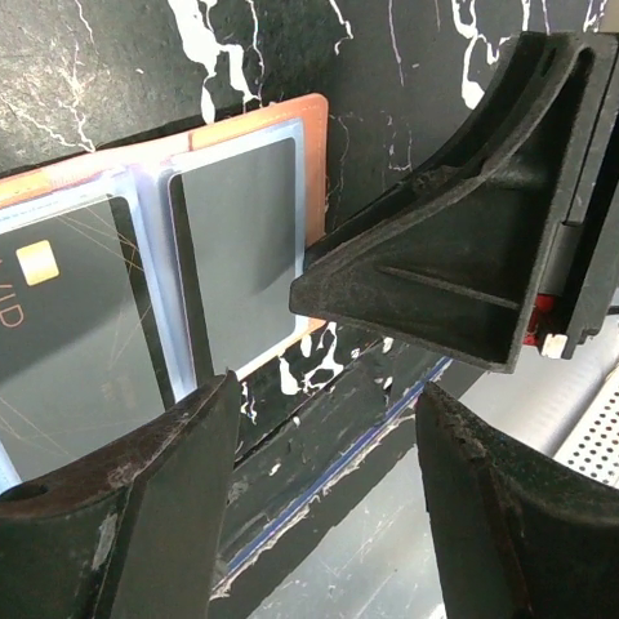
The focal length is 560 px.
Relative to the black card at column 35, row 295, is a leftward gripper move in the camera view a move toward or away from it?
toward
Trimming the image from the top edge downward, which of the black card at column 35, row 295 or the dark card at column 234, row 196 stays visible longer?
the black card
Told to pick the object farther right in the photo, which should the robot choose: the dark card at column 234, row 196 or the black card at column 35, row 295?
the dark card
